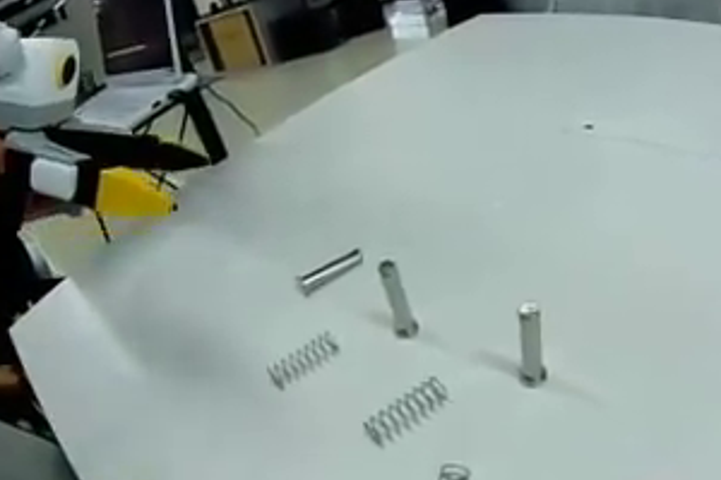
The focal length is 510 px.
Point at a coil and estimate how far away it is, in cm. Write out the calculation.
Pixel: (318, 351)
Edges: (273, 379), (334, 341)
Size in the image = √((334 − 273)² + (379 − 341)²) = 72 px
Actual size ≈ 5.2 cm
Distance = focal length × actual size / size in the image = 510 × 5.2 / 72 = 36.8 cm
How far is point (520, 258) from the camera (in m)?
0.383
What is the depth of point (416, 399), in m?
0.305
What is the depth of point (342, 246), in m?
0.462
